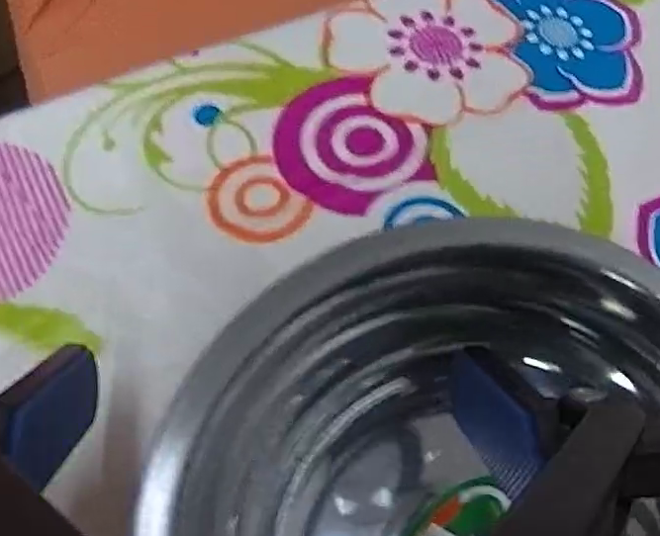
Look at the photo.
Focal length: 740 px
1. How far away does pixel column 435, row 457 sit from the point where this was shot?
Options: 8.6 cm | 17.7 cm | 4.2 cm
17.7 cm
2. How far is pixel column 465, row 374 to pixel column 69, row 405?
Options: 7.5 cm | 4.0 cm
7.5 cm
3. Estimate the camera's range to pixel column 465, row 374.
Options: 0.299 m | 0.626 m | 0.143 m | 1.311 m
0.143 m
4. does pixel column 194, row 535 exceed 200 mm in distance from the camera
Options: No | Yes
No
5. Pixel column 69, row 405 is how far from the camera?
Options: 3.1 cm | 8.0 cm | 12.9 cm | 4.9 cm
12.9 cm
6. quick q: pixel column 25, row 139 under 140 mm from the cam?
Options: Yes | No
No
